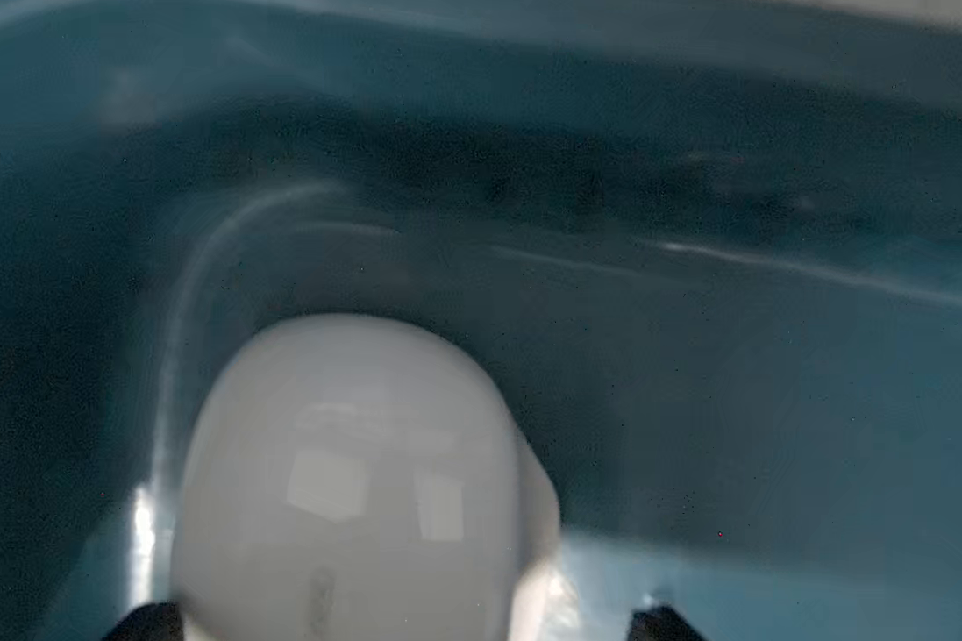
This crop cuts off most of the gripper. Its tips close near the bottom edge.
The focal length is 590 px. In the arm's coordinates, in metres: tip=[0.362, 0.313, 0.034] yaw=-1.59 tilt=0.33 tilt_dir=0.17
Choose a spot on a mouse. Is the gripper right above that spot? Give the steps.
Mouse: pixel (349, 506)
Spot straight below the gripper: (416, 638)
Error right in the picture ≈ -0.009 m
Error up in the picture ≈ 0.023 m
Picture right, in the arm's axes = (cos(yaw), sin(yaw)) = (cos(-1.59), sin(-1.59)) = (-0.019, -1.000)
Picture up, in the arm's axes = (-sin(yaw), cos(yaw)) = (1.000, -0.019)
Move = error right × picture right + error up × picture up = -0.009 × (-0.019, -1.000) + 0.023 × (1.000, -0.019) = (0.023, 0.009) m
New position = tip + move = (0.362, 0.313) + (0.023, 0.009) = (0.385, 0.322) m
Length of the move = √(0.023² + 0.009²) = 0.025 m
Lined up (within 0.02 m)? 0.025 ≥ 0.02, so no
